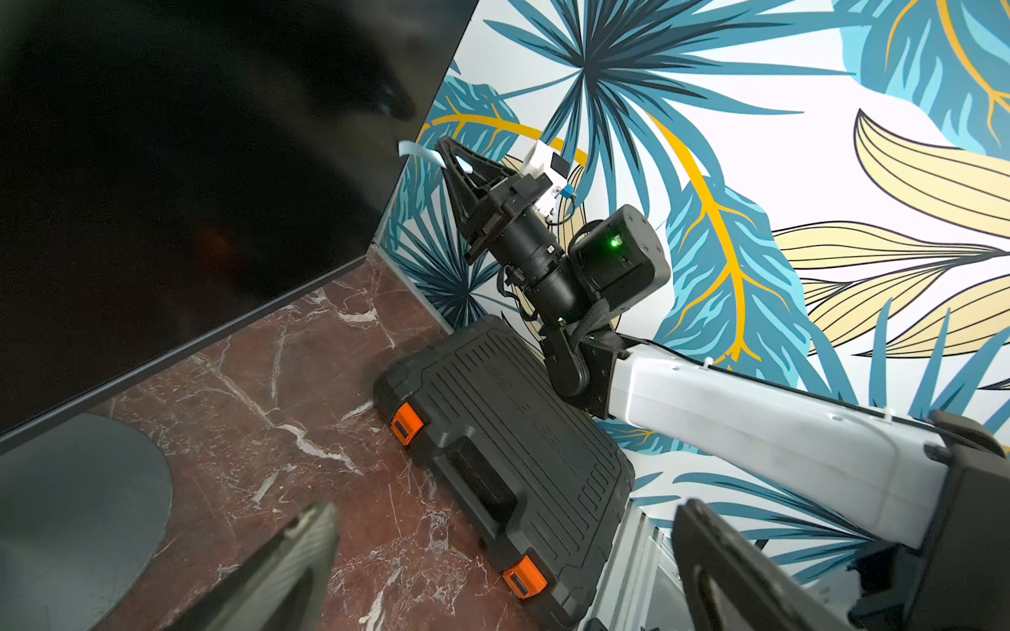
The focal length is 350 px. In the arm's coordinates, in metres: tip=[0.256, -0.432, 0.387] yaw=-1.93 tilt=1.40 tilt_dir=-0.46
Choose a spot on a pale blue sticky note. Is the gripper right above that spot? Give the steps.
Pale blue sticky note: pixel (410, 149)
Spot straight below the gripper: below the image
Gap right in the image ≈ -0.079 m
Gap up in the image ≈ 0.314 m
Image right, in the arm's axes = (cos(yaw), sin(yaw)) = (cos(-1.93), sin(-1.93)) = (-0.352, -0.936)
Image up, in the arm's axes = (-sin(yaw), cos(yaw)) = (0.936, -0.352)
Move = gap right × image right + gap up × image up = -0.079 × (-0.352, -0.936) + 0.314 × (0.936, -0.352) = (0.322, -0.037) m
New position = tip + move = (0.256, -0.432) + (0.322, -0.037) = (0.578, -0.469) m
Length of the move = √(0.322² + (-0.037)²) = 0.324 m
Lined up (within 0.02 m)? 0.324 ≥ 0.02, so no
